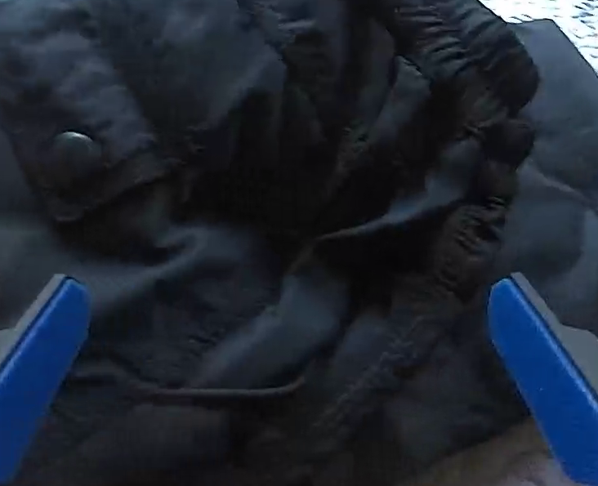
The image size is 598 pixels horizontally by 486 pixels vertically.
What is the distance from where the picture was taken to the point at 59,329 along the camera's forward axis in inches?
3.99

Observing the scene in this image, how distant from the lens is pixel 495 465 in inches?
7.30

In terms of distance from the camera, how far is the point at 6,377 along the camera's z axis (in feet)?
0.262

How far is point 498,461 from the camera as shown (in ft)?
0.612

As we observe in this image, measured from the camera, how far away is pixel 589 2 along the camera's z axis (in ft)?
1.448
